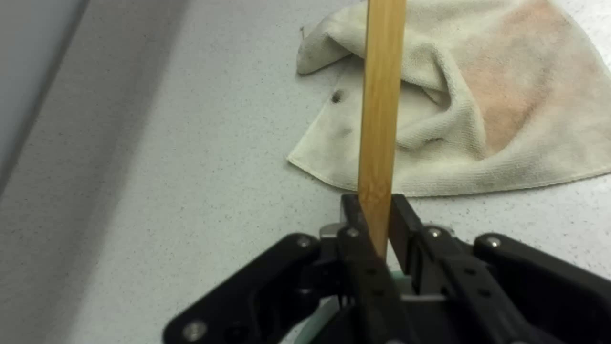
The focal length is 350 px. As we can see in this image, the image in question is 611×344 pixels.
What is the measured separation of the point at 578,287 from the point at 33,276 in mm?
481

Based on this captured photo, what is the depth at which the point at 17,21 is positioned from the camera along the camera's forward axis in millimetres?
368

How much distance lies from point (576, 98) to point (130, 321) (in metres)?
0.448

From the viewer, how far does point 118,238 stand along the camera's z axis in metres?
0.412

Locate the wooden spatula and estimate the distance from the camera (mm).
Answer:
(382, 95), 155 mm

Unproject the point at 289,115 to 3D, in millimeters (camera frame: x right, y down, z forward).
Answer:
(-18, -61, 370)

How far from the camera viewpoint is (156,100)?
468mm

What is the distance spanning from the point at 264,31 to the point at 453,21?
21.9 cm

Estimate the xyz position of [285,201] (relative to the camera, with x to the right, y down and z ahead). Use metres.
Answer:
(-0.020, 0.028, 0.338)

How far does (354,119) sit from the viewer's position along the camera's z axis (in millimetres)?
333

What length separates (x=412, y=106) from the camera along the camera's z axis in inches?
12.36

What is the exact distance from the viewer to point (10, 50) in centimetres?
36.4

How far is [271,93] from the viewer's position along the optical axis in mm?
391

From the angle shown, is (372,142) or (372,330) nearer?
(372,330)

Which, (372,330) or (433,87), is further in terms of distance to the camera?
(433,87)

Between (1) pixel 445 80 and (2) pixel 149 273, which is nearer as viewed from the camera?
(1) pixel 445 80

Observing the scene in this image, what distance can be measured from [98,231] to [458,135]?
1.369ft

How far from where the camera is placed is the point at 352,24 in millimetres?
324
